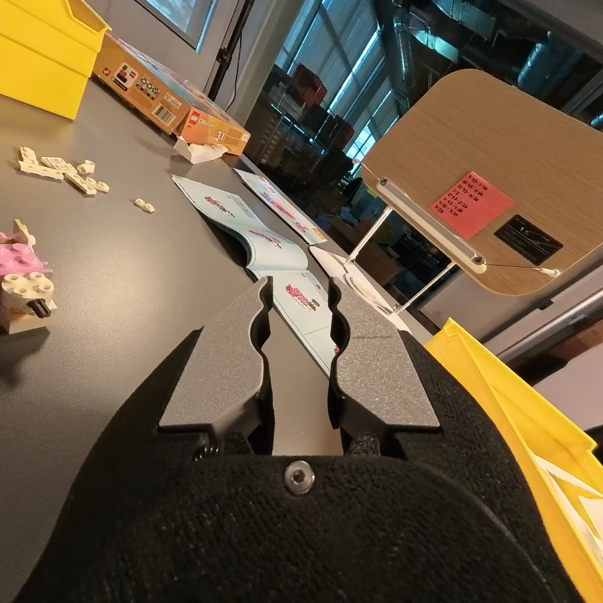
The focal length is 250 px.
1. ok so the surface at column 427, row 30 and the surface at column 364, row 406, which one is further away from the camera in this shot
surface at column 427, row 30
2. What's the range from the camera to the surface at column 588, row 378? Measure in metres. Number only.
2.34
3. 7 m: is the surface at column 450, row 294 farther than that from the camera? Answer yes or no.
No.
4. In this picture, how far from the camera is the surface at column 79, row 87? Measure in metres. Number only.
0.27
